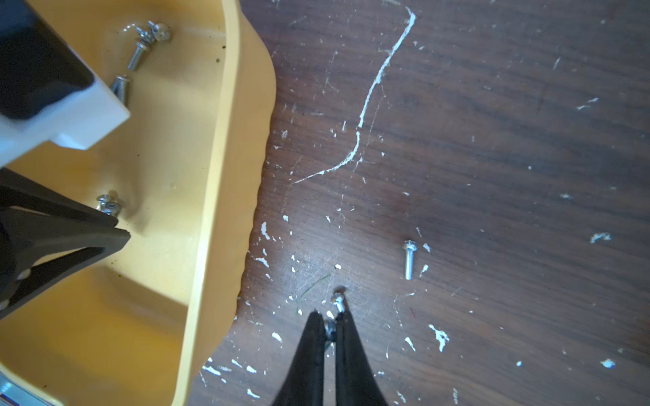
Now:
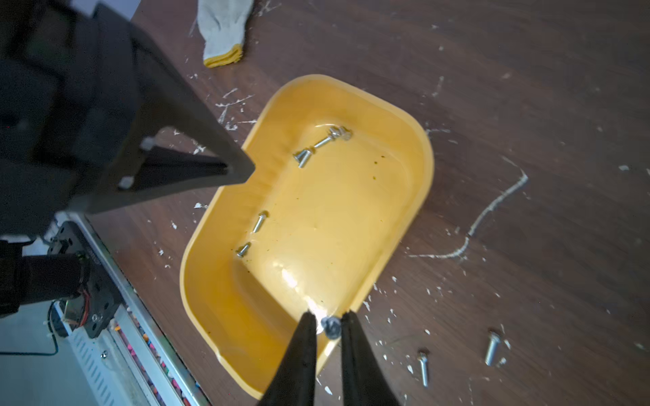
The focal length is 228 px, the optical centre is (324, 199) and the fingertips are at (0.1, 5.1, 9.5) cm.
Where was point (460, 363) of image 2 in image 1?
[381, 288]
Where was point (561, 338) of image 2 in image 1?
[483, 218]
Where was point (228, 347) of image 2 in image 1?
[81, 391]
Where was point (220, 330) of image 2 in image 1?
[69, 372]
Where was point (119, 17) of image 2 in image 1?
out of view
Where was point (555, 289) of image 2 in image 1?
[469, 162]
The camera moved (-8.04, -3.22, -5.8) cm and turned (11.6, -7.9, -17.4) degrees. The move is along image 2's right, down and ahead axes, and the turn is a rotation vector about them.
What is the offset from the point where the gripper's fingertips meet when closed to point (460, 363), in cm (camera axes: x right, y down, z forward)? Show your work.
Match in image 1: (381, 288)
Lens distortion: small
Without the rotation = (381, 288) rotated by (-11.6, 7.9, 17.4) degrees = (382, 372)
Disparity in x = 382 - 460 = -78 px
Pixels from centre = 382 - 324 = 58 px
Depth = (focal length · move right - pixels from centre · move ahead) / disparity = (228 · (-8.04) - 58 · (-5.8)) / (-78) = (-1833.12 - (-336.4)) / (-78) = -1496.72 / (-78) = 19.2 cm
Right of the camera ≈ 11.5 cm
Down from the camera ≈ 13.0 cm
From the fingertips = (right, down, depth) - fingertips = (11.5, 13.0, 19.2) - (0.1, 5.1, 9.5) = (11.4, 7.9, 9.7) cm
Between the fingers? no
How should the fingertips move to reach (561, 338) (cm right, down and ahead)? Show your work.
Match in image 1: (483, 218)
Lens distortion: small
Without the rotation = (483, 218) rotated by (-11.6, 7.9, 17.4) degrees = (524, 333)
Disparity in x = 524 - 561 = -37 px
Pixels from centre = 524 - 324 = 200 px
Depth = (focal length · move right - pixels from centre · move ahead) / disparity = (228 · (-8.04) - 200 · (-5.8)) / (-37) = (-1833.12 - (-1160)) / (-37) = -673.12 / (-37) = 18.2 cm
Right of the camera ≈ 19.0 cm
Down from the camera ≈ 10.4 cm
From the fingertips = (right, down, depth) - fingertips = (19.0, 10.4, 18.2) - (0.1, 5.1, 9.5) = (18.9, 5.3, 8.7) cm
Between the fingers? no
